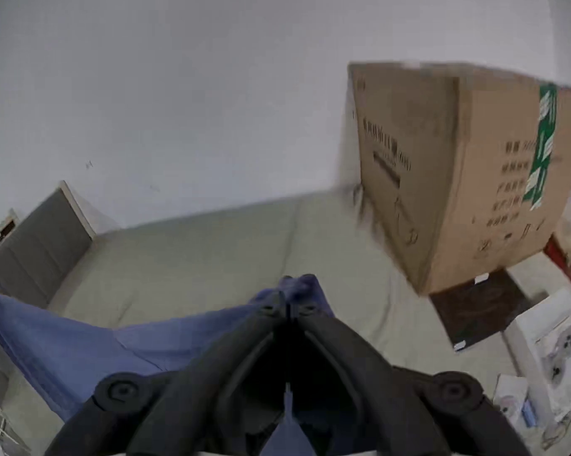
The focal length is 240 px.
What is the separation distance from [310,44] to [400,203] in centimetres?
61.6

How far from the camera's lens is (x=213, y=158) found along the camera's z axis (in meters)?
0.914

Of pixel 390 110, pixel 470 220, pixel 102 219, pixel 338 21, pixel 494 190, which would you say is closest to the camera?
pixel 494 190

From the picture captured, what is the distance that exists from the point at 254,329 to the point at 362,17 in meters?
0.952

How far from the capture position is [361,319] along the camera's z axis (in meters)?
0.524

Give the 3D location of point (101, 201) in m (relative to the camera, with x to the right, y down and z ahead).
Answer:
(-0.984, -0.110, 1.019)

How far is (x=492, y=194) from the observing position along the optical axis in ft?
1.119

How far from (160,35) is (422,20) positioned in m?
0.993

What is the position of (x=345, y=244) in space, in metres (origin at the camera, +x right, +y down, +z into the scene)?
(0.189, 0.054, 0.732)

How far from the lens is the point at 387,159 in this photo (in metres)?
0.617

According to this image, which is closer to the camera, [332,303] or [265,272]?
[332,303]

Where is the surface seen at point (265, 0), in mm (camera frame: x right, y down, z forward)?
(-69, -756, 540)

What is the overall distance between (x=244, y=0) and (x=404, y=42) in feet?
1.993

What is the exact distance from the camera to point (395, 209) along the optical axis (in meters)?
0.631

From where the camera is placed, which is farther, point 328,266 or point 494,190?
point 328,266

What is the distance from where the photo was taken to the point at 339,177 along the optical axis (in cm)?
98.6

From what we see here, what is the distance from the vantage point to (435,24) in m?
0.553

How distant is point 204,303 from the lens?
0.650m

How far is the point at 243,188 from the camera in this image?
1.003 meters

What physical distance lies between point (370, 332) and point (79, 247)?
55.93 inches

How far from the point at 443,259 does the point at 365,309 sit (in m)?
0.217

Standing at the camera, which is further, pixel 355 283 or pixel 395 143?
pixel 355 283

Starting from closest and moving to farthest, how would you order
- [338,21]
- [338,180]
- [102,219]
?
1. [338,21]
2. [338,180]
3. [102,219]
